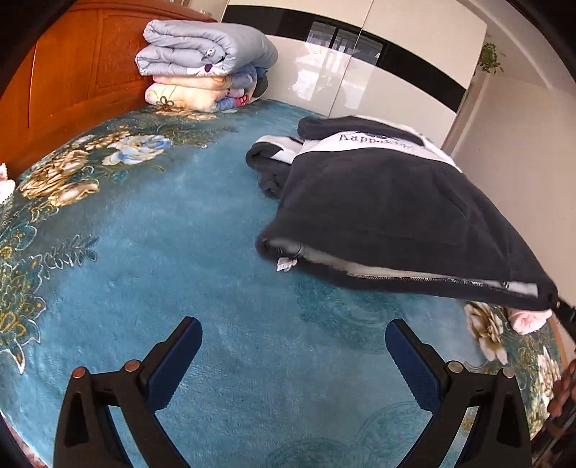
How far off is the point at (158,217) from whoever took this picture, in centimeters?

roughly 26.4 centimeters

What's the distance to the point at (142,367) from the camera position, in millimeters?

roughly 58 millimeters

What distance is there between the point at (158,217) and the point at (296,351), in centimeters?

roughly 24.4 centimeters

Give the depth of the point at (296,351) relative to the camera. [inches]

roughly 7.5 inches

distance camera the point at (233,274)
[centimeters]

roughly 23.6 centimeters

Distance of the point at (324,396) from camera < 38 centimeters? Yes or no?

yes

